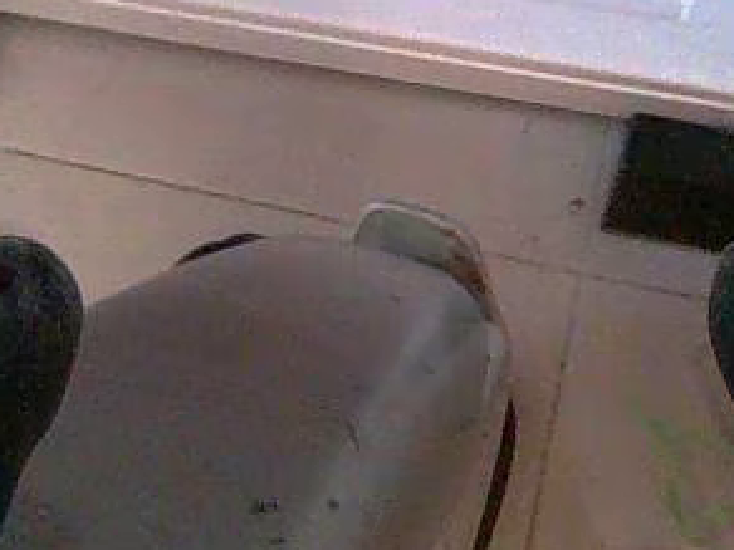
Tell me whether the point at (612, 415) is closer to the camera than the point at (51, 380). Write 1 for yes and 0 for no.

0

What is the depth value of the point at (441, 46) (cm)?

55.0 cm

Distance of the point at (54, 154) from camera < 150 cm? Write 1 for yes and 0 for no.

1

need distance the point at (54, 154) to the point at (51, 380)
Report lengths in cm.

60.7 cm

depth of the point at (684, 508)
Report lengths in cm.

59.4 cm

